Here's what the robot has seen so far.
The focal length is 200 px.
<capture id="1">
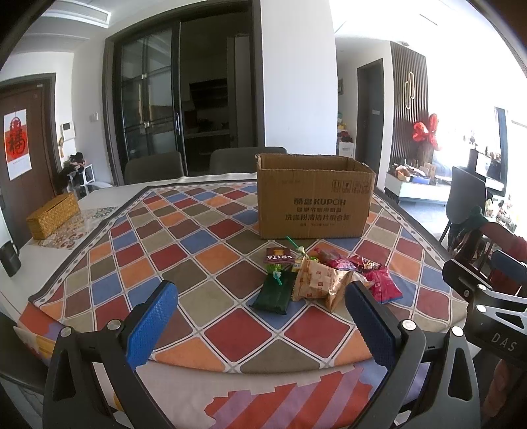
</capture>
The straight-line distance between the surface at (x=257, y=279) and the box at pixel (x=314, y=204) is 0.17 meters.
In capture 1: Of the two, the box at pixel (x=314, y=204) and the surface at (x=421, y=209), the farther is the surface at (x=421, y=209).
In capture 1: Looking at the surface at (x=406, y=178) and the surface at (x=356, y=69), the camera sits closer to the surface at (x=406, y=178).
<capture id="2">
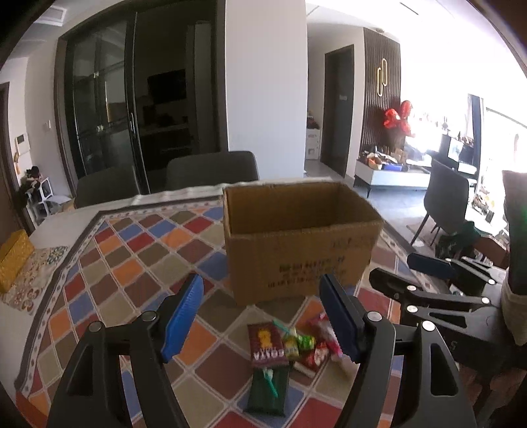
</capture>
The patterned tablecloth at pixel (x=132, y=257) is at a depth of 0.41 meters.
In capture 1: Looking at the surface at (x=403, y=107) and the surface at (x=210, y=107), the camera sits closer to the surface at (x=403, y=107).
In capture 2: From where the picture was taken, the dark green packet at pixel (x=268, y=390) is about 0.19 meters away.
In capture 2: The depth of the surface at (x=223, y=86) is 1.12 meters.
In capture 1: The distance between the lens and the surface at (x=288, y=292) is 0.28 meters.
